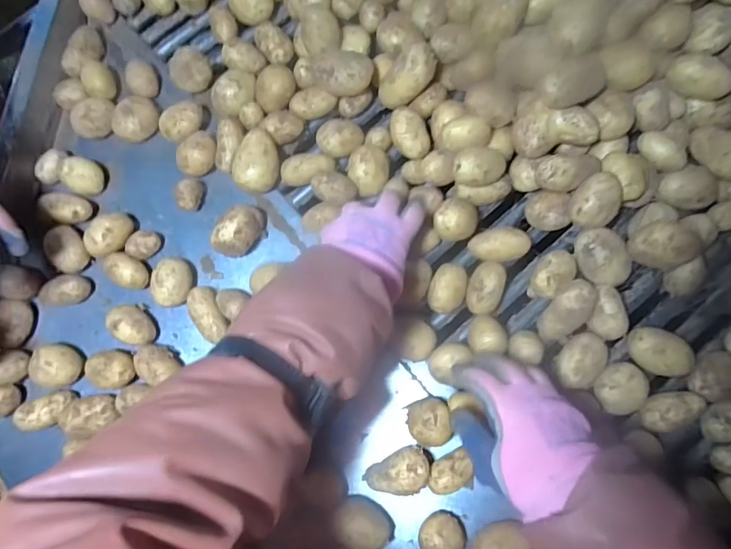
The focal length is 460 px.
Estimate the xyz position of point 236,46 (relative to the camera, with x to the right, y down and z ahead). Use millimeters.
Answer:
(-154, -273, 551)

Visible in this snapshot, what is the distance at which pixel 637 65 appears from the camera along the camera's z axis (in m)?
0.440

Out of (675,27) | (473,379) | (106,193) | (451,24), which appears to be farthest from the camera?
(106,193)

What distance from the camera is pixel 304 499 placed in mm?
456

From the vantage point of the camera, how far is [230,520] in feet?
0.805

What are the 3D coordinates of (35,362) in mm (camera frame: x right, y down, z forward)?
(-349, 93, 489)

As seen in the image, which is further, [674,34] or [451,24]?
[451,24]

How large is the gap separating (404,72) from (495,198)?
0.555ft

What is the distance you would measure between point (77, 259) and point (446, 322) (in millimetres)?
426

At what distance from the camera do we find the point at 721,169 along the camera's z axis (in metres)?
0.468

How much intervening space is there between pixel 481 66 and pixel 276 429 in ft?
1.379

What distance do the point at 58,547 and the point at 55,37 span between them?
0.617 meters

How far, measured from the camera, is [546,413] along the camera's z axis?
34.7 cm

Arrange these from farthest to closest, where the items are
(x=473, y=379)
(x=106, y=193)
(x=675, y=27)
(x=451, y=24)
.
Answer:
(x=106, y=193)
(x=451, y=24)
(x=675, y=27)
(x=473, y=379)

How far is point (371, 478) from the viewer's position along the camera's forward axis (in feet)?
1.490

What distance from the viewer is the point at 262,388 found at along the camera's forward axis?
284 mm

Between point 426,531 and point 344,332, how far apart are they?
0.798 feet

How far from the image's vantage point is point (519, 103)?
483 mm

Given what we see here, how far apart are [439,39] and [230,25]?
0.876 ft

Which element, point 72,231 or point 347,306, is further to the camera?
point 72,231

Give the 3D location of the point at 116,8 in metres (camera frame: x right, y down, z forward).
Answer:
(-0.325, -0.348, 0.603)

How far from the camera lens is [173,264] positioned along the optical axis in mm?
510

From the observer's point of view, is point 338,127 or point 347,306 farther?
point 338,127
